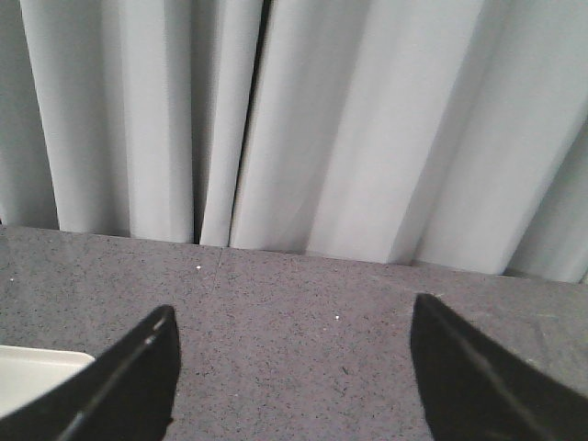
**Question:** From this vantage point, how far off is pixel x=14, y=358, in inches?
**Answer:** Close to 18.4 inches.

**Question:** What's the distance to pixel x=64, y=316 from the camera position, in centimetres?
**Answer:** The depth is 52.6 centimetres.

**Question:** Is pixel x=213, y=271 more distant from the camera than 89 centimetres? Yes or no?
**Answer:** no

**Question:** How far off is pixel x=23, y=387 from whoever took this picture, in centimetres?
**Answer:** The camera is 44.6 centimetres from pixel x=23, y=387.

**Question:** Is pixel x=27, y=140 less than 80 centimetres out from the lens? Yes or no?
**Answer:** yes

